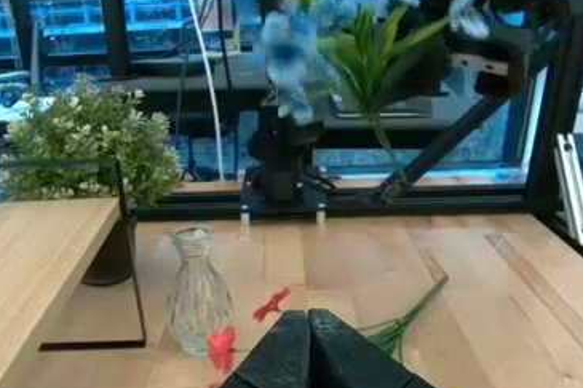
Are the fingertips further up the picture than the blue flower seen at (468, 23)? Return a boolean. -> False.
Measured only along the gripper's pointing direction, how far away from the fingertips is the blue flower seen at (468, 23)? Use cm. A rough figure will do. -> About 35cm.
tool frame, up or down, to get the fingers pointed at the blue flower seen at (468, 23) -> Up.
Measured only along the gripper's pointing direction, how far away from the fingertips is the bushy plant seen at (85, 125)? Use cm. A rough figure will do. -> About 41cm.
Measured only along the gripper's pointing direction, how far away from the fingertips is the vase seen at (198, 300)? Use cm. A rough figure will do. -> About 31cm.
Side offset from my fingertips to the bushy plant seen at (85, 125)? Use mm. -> 165mm to the left.
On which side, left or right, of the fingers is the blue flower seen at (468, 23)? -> Right.
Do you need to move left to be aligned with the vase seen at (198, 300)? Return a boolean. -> True
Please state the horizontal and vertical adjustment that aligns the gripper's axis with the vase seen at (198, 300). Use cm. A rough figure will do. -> 5cm to the left, 14cm down.
